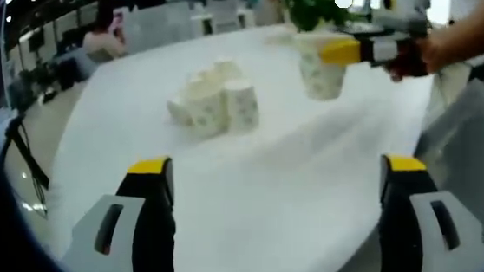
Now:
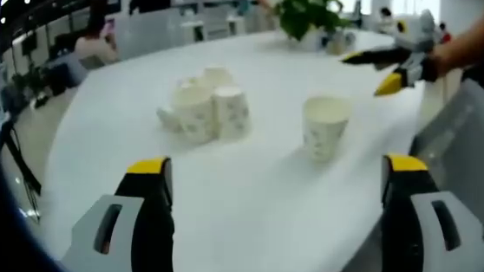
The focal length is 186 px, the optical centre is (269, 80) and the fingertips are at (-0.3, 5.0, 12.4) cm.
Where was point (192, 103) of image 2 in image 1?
[201, 97]
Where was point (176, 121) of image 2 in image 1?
[186, 115]
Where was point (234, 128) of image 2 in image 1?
[243, 121]
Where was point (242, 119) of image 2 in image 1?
[251, 112]
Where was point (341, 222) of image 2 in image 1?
[344, 217]
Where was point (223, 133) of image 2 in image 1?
[232, 126]
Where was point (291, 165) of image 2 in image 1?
[299, 159]
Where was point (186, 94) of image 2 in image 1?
[195, 88]
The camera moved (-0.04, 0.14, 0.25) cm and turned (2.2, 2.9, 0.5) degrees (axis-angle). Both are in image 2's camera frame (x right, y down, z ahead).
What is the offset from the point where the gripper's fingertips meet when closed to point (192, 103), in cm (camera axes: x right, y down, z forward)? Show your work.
In image 1: (201, 97)
Lens distortion: small
Without the rotation = (201, 97) rotated by (-2.2, -2.9, -0.5) degrees = (190, 105)
Shift in x = 190 - 192 = -2 px, too small to triangulate
Depth by eye ≈ 26.2 cm
Right of the camera ≈ -11.8 cm
Down from the camera ≈ 3.5 cm
From the fingertips = (right, down, depth) - fingertips = (-11.8, 3.5, 26.2) - (-0.3, 5.0, 12.4) = (-11.5, -1.5, 13.8) cm
If I closed now, would that point be between the fingertips? no
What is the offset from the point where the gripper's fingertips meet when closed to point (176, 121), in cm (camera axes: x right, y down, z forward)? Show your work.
In image 1: (186, 115)
Lens distortion: too large to triangulate
Depth by eye ≈ 30.3 cm
Right of the camera ≈ -17.1 cm
Down from the camera ≈ 7.6 cm
From the fingertips = (right, down, depth) - fingertips = (-17.1, 7.6, 30.3) - (-0.3, 5.0, 12.4) = (-16.8, 2.6, 17.9) cm
If I closed now, would that point be between the fingertips? no
